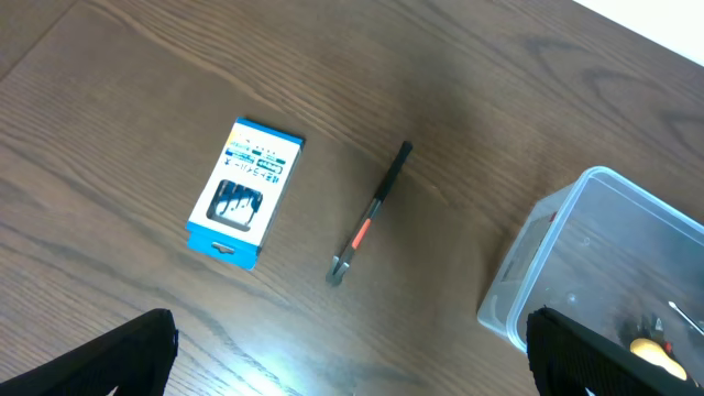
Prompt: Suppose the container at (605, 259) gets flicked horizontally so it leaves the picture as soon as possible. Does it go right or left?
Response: Right

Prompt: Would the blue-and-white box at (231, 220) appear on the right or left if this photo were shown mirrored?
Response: Right

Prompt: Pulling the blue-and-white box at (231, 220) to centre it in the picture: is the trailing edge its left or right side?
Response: Left

